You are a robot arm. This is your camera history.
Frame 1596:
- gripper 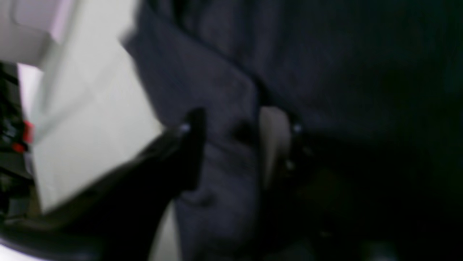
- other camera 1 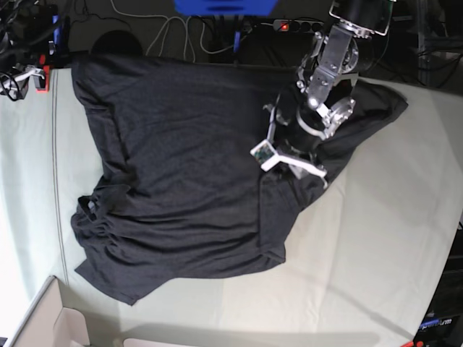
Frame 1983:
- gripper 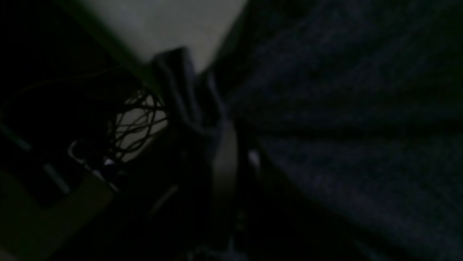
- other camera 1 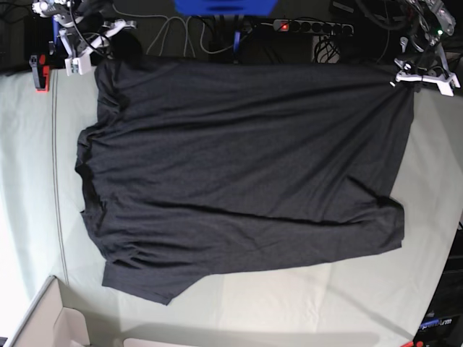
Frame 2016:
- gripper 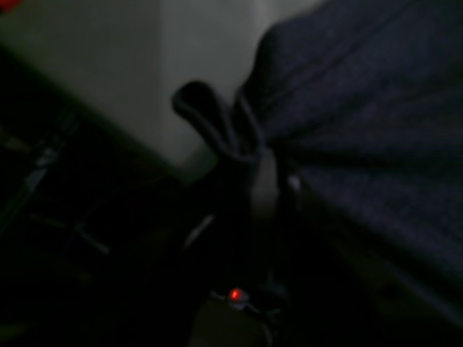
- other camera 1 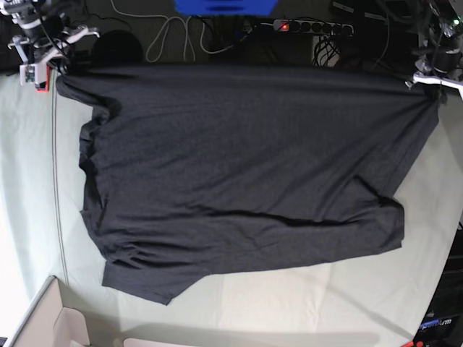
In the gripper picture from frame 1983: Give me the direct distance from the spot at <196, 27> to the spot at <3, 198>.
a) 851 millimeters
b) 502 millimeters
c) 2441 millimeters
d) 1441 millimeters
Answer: a) 851 millimeters
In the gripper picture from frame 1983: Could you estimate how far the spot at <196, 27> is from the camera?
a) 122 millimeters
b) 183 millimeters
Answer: a) 122 millimeters
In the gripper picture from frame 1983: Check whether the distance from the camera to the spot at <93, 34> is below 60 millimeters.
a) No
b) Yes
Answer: a) No
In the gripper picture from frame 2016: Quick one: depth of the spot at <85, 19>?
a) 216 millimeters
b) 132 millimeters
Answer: a) 216 millimeters
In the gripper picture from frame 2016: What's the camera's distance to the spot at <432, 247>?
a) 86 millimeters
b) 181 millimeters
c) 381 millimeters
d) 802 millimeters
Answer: b) 181 millimeters
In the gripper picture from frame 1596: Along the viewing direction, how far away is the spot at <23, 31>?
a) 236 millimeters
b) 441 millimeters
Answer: b) 441 millimeters
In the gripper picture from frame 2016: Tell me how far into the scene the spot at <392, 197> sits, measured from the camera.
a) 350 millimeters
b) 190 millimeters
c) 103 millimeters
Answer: b) 190 millimeters
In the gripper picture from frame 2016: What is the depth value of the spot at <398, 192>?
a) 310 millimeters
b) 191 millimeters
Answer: b) 191 millimeters
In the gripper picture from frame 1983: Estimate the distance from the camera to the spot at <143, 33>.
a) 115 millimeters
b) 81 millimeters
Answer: a) 115 millimeters
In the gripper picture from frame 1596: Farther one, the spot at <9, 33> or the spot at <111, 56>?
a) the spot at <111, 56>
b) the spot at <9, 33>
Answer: b) the spot at <9, 33>
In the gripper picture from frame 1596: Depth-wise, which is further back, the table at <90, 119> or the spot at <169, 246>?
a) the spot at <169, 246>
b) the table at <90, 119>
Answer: b) the table at <90, 119>
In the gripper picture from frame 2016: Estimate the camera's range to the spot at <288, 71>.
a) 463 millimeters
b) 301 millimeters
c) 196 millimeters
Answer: c) 196 millimeters
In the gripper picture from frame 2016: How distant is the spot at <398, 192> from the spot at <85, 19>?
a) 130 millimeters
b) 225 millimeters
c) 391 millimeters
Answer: b) 225 millimeters
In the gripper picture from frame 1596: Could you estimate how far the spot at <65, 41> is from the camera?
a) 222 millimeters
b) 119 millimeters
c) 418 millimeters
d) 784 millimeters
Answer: c) 418 millimeters
